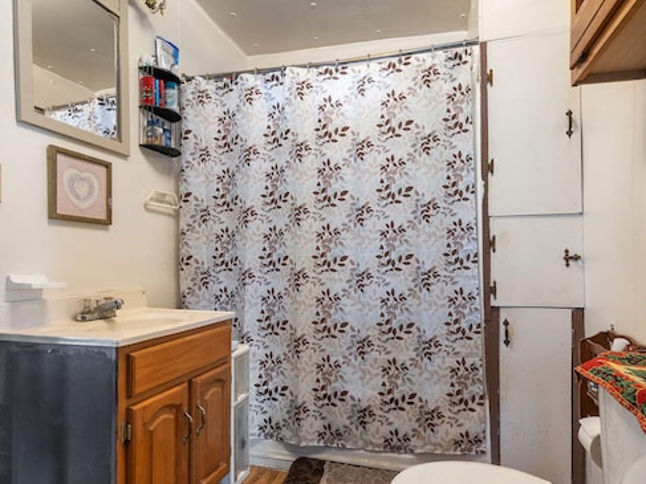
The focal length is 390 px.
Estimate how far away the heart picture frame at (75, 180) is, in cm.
154.0
